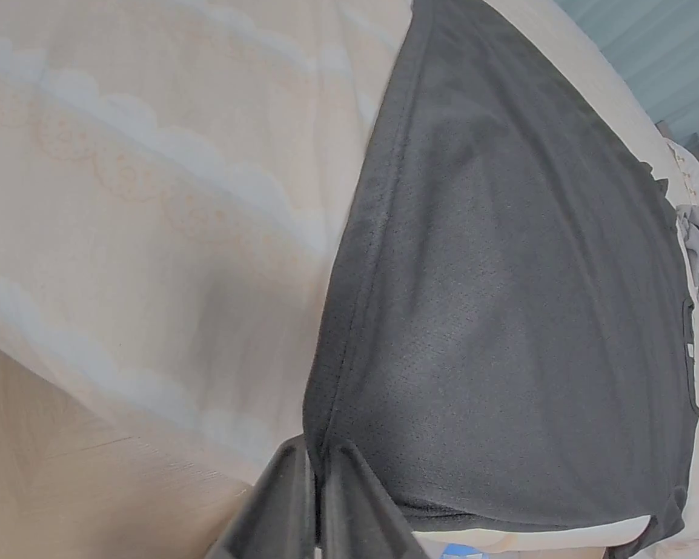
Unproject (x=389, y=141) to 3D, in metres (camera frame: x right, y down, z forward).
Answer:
(0.018, -0.061, 0.133)

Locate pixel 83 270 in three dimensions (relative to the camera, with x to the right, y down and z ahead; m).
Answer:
(-0.082, -0.003, 0.078)

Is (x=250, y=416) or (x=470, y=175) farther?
(x=470, y=175)

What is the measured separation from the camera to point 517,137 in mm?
189

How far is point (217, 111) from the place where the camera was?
0.345 feet

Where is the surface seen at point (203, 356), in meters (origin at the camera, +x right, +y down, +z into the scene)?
(-0.045, 0.024, 0.090)

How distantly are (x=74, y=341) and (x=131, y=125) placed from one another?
0.08 metres

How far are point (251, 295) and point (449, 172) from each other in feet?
0.36

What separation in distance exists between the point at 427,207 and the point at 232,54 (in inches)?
4.34

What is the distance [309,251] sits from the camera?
110 mm

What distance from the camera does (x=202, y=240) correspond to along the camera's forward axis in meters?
0.09

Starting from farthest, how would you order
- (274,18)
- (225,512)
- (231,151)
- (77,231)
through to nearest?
(225,512), (274,18), (231,151), (77,231)

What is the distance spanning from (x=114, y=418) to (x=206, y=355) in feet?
0.16

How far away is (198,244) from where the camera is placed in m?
0.09

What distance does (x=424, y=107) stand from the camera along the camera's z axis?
0.499ft

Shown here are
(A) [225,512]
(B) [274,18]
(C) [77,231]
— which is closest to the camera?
(C) [77,231]

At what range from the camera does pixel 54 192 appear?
0.07 m

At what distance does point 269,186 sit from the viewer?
0.11 meters

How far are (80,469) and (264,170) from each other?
1.789 feet

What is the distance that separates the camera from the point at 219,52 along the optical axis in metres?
0.11

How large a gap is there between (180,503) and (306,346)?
50.1 centimetres

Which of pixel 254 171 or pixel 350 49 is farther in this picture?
pixel 350 49

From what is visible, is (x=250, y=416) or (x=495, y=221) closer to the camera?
(x=250, y=416)
